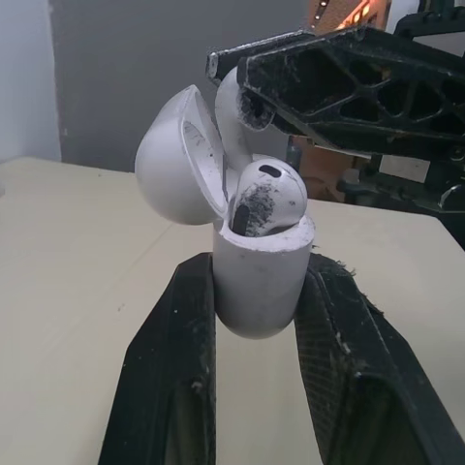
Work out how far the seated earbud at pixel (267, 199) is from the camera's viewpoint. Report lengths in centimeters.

7.0 centimeters

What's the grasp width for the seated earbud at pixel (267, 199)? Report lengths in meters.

0.013 meters

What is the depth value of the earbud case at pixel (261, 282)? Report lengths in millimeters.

73 millimeters

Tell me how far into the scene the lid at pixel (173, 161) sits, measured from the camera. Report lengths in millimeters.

70 millimeters

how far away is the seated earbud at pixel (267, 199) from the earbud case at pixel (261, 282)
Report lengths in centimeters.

1.6 centimeters

